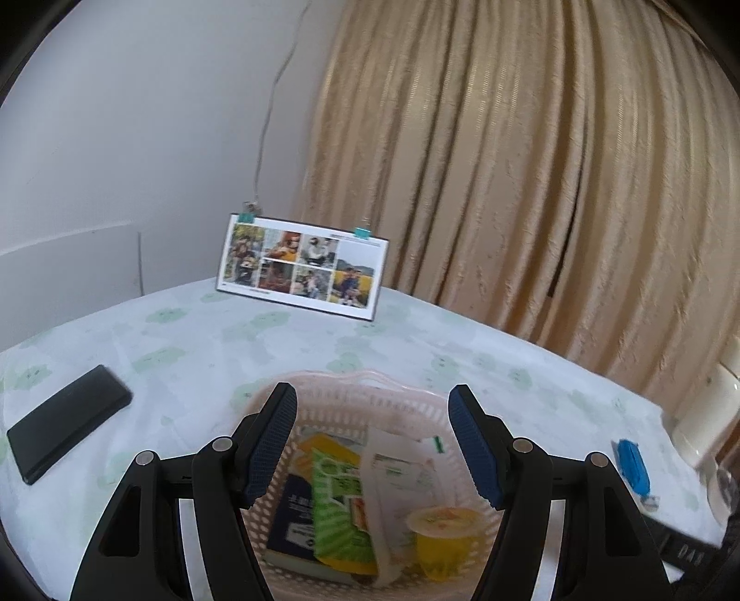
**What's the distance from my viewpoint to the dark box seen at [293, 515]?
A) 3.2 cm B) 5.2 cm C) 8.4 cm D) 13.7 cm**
D)

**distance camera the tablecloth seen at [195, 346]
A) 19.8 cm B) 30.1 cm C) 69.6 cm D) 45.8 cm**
B)

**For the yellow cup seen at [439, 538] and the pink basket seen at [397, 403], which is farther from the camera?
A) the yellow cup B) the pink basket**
B)

